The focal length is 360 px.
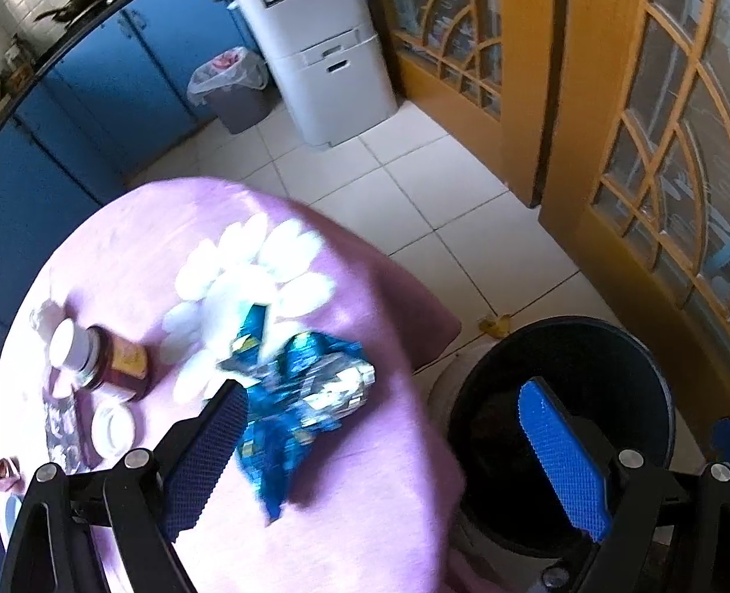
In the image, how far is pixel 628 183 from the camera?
0.49 m

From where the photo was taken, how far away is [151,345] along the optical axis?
0.23 metres

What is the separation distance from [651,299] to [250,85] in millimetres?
1459

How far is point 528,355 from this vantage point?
0.33 metres

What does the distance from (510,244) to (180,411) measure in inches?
32.70

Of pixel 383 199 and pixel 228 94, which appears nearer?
pixel 383 199

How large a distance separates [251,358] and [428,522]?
121mm

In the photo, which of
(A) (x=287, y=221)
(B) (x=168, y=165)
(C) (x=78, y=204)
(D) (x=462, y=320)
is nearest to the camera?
(A) (x=287, y=221)

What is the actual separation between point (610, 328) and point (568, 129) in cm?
46.6

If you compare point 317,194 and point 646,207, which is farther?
point 317,194

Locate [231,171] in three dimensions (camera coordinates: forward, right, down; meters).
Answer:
(1.263, -0.511, -0.473)

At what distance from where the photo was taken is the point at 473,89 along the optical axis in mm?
788

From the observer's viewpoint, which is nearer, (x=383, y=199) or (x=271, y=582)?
(x=271, y=582)

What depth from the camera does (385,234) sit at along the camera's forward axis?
37.58 inches

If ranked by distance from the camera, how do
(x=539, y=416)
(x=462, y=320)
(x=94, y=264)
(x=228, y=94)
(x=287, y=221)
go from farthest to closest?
(x=228, y=94)
(x=462, y=320)
(x=94, y=264)
(x=287, y=221)
(x=539, y=416)

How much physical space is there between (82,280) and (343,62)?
95.5cm

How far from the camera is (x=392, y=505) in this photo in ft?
0.50

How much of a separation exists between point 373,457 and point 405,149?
106.0cm

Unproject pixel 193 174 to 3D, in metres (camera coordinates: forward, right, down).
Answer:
(1.324, -0.712, -0.497)

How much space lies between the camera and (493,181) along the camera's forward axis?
3.079 ft

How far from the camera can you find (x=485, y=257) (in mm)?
852

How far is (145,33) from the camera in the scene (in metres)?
0.96

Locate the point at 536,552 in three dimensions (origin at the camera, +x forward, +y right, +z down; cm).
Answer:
(22.0, 13.7, 21.2)
